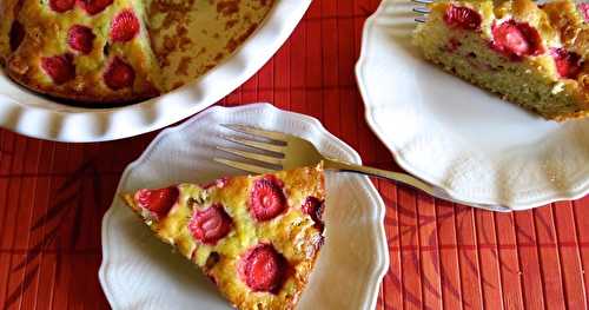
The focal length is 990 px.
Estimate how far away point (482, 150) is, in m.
0.57
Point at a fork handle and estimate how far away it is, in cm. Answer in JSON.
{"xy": [404, 179], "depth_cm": 55.5}
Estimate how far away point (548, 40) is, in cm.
56.4
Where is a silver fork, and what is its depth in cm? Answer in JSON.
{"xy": [308, 156], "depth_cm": 56.7}
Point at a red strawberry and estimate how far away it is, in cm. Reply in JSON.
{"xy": [516, 39], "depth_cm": 56.6}
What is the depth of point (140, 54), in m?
0.56
